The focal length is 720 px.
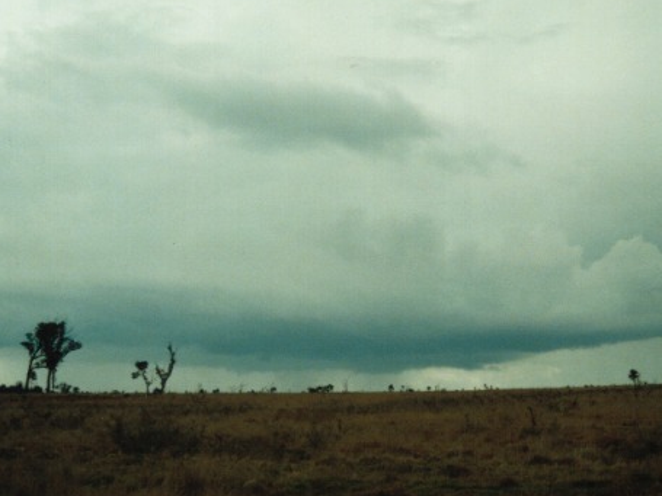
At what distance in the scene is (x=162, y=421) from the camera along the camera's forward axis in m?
36.3

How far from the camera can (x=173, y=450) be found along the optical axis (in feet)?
99.4

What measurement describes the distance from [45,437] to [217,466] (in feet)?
50.5

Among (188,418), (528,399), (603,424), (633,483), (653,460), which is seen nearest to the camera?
(633,483)

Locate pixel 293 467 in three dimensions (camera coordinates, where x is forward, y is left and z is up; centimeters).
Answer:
(2592, 129, -772)

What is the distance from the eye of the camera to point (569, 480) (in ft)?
72.9

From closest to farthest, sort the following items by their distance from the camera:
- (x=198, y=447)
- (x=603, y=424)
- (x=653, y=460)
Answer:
(x=653, y=460) < (x=198, y=447) < (x=603, y=424)

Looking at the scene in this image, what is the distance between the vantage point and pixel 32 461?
26.4m

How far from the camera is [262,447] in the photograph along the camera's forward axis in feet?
103

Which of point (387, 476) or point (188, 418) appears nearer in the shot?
point (387, 476)

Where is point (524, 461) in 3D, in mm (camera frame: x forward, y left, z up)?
(26368, -7098, -7823)

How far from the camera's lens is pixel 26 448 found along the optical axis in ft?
103

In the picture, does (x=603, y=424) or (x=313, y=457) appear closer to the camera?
(x=313, y=457)

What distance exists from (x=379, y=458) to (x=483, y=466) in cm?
428

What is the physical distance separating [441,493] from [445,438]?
13834 mm

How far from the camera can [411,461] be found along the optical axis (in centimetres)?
2690

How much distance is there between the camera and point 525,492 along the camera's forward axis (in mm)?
20779

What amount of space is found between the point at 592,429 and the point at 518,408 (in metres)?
16.2

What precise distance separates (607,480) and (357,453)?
432 inches

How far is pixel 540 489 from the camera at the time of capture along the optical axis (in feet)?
69.2

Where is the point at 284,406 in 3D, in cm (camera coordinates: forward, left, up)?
(6086, 377, -1313)

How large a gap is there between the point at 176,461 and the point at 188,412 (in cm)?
2729

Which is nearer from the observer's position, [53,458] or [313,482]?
[313,482]
